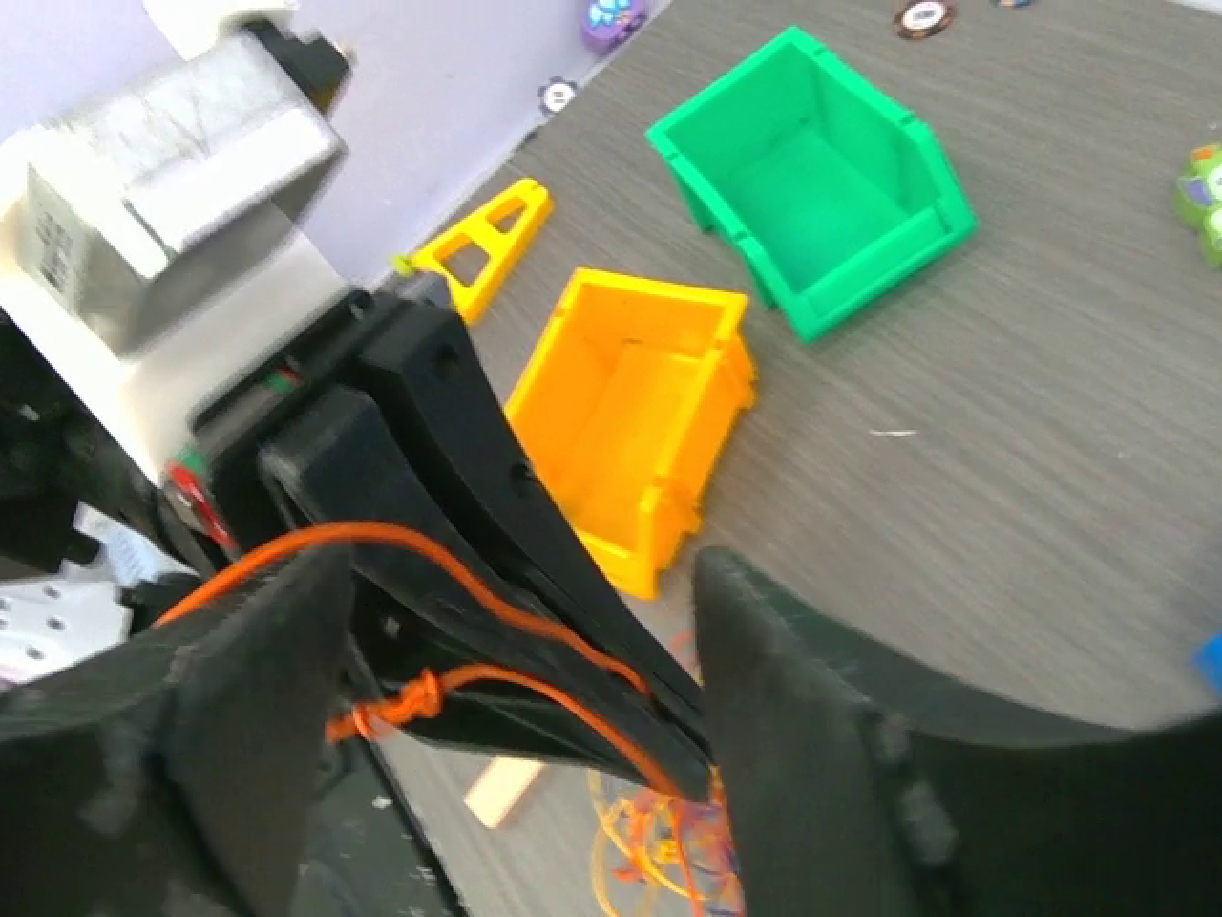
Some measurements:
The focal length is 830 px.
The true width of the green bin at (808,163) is thirteen centimetres.
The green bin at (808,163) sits fifty-nine centimetres from the camera.
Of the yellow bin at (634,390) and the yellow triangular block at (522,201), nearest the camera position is the yellow bin.
